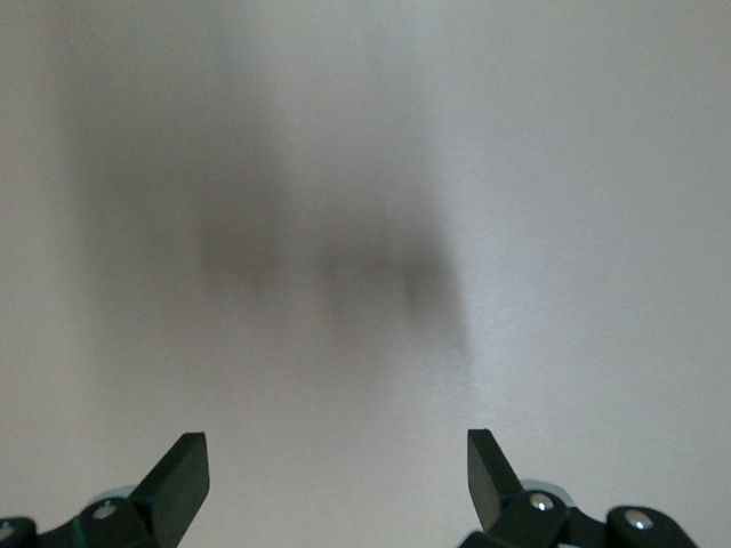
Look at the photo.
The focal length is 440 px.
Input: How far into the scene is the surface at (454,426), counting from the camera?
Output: about 26.4 centimetres
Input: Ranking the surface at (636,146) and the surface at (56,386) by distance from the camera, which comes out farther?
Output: the surface at (56,386)
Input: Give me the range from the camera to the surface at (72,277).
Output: about 28.7 centimetres
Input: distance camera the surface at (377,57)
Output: about 26.0 centimetres
